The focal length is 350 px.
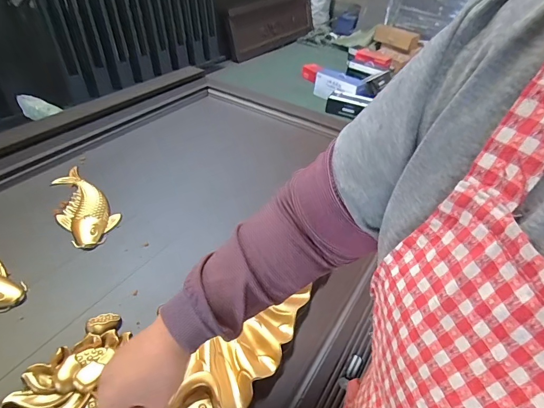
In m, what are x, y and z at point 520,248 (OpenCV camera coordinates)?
(0.109, 0.021, 0.170)

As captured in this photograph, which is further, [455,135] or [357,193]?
[357,193]

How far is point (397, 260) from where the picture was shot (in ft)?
0.76

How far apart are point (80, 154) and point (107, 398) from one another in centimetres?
70.4

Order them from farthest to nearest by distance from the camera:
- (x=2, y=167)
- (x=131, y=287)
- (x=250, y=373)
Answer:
1. (x=2, y=167)
2. (x=131, y=287)
3. (x=250, y=373)

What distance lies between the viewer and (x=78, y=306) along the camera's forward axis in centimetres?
52.4

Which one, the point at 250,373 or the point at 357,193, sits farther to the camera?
the point at 250,373

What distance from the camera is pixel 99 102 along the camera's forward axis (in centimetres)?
101.1

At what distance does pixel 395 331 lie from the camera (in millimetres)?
219

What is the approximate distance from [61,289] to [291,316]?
378mm

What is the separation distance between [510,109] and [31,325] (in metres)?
0.61

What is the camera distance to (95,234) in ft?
2.08

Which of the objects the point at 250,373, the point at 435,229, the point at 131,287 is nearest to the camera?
the point at 435,229

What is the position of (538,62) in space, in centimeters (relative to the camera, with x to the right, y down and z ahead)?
(12.0, -6.4, 18.2)

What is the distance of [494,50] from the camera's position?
7.51 inches

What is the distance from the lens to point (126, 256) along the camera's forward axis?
0.62m

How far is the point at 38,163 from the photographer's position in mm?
792

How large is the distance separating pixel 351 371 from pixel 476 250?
0.37 m

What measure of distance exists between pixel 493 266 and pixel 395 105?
4.84 inches

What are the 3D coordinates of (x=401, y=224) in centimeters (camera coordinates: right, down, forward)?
(8.3, 1.4, 24.1)

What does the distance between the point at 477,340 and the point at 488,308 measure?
0.02 m

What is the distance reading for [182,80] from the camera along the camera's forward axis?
4.004 feet

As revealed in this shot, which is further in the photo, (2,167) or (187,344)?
(2,167)
